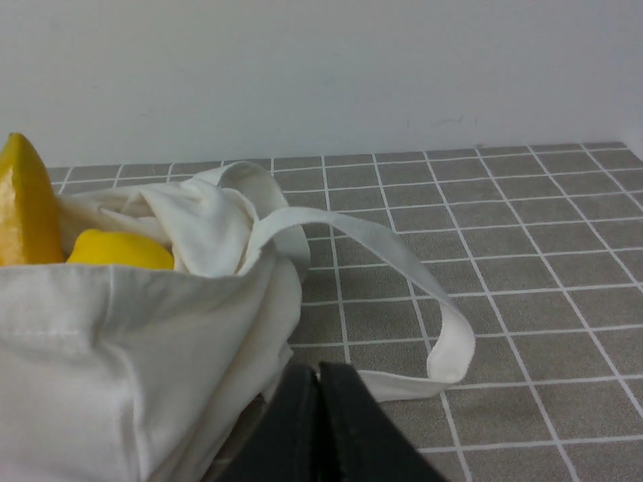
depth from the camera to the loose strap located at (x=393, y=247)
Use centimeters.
about 31.3 cm
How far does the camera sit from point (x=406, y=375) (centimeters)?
about 35.7 cm
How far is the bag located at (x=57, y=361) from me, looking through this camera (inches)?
about 10.2 in
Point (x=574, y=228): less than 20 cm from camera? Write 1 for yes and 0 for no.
0
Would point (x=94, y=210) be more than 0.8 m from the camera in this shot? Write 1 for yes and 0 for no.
0
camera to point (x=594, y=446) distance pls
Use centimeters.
about 31.8 cm
